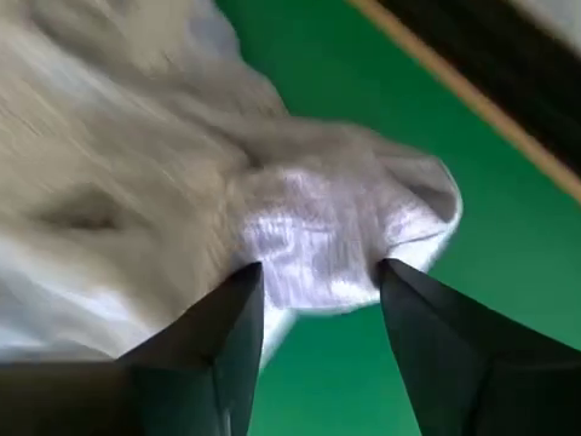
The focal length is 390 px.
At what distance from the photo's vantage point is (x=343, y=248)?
0.111 meters

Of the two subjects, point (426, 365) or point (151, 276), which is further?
point (151, 276)

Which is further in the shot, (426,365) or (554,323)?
(554,323)

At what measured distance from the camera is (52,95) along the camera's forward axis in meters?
0.146

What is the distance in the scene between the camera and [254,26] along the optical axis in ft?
0.531

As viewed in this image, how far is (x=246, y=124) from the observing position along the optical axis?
13.5 cm

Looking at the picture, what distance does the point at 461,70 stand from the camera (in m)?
0.145

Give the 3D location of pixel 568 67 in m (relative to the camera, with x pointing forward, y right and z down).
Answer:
(0.139, 0.098, -0.053)

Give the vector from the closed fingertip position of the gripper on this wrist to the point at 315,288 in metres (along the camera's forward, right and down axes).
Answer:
(0.006, -0.001, 0.002)

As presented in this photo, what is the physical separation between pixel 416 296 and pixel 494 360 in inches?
0.99

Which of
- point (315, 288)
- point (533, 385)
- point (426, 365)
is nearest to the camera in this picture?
point (533, 385)

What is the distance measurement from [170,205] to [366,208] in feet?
0.219

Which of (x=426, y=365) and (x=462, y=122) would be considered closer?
(x=426, y=365)

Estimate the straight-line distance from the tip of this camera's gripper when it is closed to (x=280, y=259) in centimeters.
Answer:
1.3

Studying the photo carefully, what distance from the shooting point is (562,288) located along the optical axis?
13.8 cm

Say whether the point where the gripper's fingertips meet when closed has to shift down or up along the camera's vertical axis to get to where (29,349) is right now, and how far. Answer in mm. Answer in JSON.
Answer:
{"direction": "down", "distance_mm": 29}

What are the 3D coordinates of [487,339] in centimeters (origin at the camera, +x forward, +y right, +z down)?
(6.3, 3.2, 2.0)

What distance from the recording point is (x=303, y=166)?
0.378ft

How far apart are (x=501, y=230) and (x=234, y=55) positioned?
0.119 meters

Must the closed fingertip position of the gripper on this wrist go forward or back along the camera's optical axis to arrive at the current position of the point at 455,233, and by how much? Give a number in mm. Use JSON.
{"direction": "forward", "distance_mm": 33}

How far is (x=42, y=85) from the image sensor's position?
0.147 m

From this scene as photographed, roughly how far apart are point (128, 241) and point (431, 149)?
0.116 metres

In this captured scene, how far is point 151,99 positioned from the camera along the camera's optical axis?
5.48 inches

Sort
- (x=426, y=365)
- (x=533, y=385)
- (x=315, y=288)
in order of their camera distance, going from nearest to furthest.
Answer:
(x=533, y=385), (x=426, y=365), (x=315, y=288)

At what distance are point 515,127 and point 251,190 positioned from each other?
0.327 ft

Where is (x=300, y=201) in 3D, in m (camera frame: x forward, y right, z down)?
(0.110, 0.003, -0.005)

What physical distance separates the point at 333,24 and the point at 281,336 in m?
0.124
